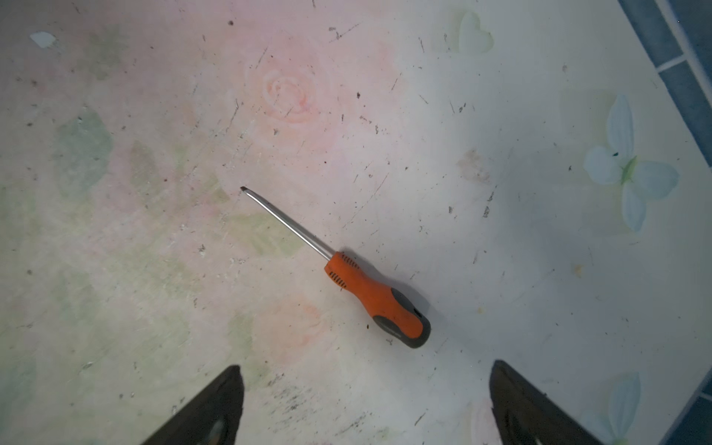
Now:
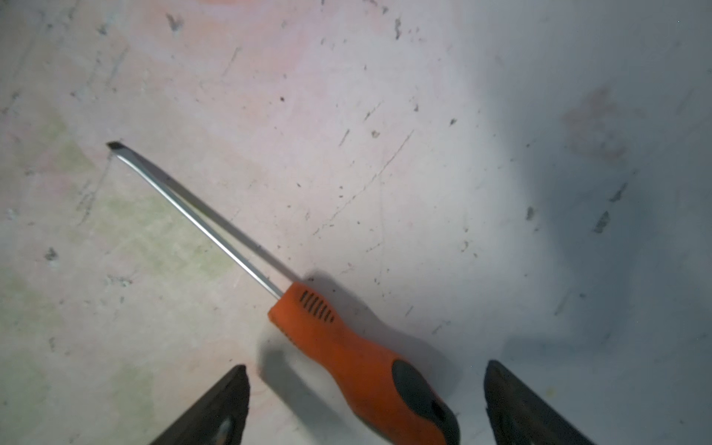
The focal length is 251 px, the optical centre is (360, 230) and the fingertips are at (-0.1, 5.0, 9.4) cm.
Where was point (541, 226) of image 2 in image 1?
[456, 215]
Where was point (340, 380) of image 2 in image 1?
[365, 299]
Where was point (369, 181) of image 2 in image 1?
[369, 199]
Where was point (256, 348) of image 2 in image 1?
[314, 295]
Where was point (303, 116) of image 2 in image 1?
[335, 170]
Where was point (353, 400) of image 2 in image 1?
[373, 309]
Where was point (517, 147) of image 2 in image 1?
[438, 178]
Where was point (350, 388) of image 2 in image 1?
[371, 302]
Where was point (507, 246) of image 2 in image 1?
[442, 227]
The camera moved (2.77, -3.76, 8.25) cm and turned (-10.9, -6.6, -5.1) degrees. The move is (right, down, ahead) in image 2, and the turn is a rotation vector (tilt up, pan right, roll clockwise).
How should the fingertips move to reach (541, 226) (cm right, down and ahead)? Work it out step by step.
Same point in image 1: (456, 215)
Lens distortion: small
With the camera's turn undone = (456, 215) rotated by (10.9, 6.6, 5.1) degrees = (497, 175)
Parallax in y = 175 − 226 = -51 px
Pixels from centre = 175 − 230 = -55 px
Depth = (focal length × move down − pixels from centre × move ahead) / parallax = (251 × (-3.76) − (-55) × 8.25) / (-51) = (-943.76 − (-453.75)) / (-51) = -490.01 / (-51) = 9.6 cm
Right of the camera = (x − centre x) × depth / focal length = (541 − 360) × 9.6 / 251 = 6.9 cm
Down from the camera = (y − centre y) × depth / focal length = (226 − 230) × 9.6 / 251 = -0.2 cm
Offset = (right, down, depth) − fingertips = (6.9, -0.2, 9.6) − (-0.1, 5.0, 9.4) = (7.0, -5.2, 0.2) cm
Between the fingers? no
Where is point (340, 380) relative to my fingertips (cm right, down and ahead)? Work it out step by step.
Same point in image 1: (365, 299)
Lens distortion: small
With the camera's turn undone = (365, 299) rotated by (10.9, 6.6, 5.1) degrees = (390, 251)
Parallax in y = 251 − 380 = -129 px
Pixels from centre = 251 − 230 = 21 px
Depth = (focal length × move down − pixels from centre × move ahead) / parallax = (251 × (-3.76) − 21 × 8.25) / (-129) = (-943.76 − 173.25) / (-129) = -1117.01 / (-129) = 8.7 cm
Right of the camera ≈ -0.7 cm
Down from the camera ≈ 4.9 cm
Offset = (right, down, depth) − fingertips = (-0.7, 4.9, 8.7) − (-0.1, 5.0, 9.4) = (-0.6, -0.1, -0.7) cm
Between the fingers? yes
